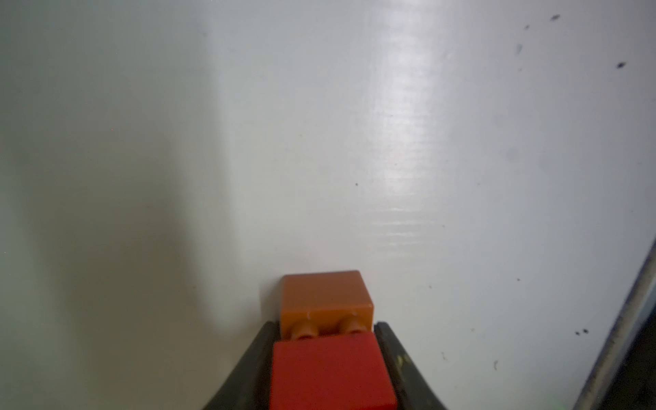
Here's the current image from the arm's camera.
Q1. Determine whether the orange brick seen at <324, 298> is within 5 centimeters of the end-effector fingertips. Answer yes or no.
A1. Yes

